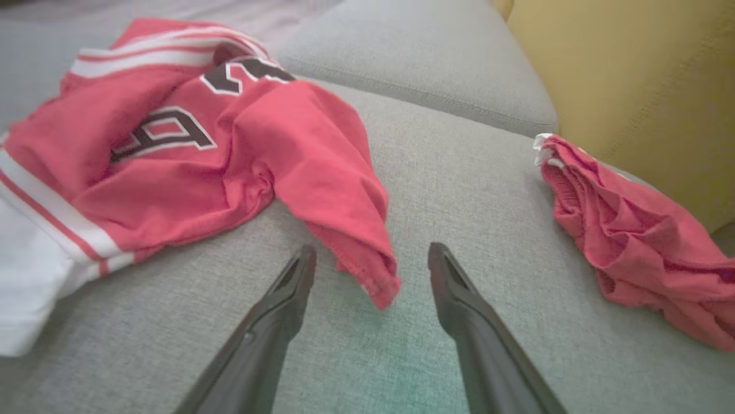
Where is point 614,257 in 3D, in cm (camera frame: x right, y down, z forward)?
(14.9, 1.6, 16.6)

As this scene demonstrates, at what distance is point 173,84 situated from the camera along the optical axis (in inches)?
6.46

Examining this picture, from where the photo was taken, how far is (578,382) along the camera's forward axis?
149 millimetres

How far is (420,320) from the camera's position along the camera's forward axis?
0.505ft

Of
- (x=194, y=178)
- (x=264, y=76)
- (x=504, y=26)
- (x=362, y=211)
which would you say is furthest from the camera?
(x=504, y=26)

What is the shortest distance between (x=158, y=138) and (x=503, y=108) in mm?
500

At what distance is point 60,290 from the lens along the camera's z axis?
0.125 meters

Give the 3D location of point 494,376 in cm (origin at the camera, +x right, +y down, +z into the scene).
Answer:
(2.7, 3.1, 5.9)

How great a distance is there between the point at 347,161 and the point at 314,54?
17.30 inches

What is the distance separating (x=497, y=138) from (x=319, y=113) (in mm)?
242

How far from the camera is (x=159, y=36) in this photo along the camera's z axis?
0.582 ft

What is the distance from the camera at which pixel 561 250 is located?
0.208 meters

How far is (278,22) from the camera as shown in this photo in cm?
162.7

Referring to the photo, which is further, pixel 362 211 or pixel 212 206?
pixel 212 206

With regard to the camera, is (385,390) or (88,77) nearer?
(385,390)

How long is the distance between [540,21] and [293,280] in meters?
1.080

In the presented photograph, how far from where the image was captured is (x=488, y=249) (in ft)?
0.638
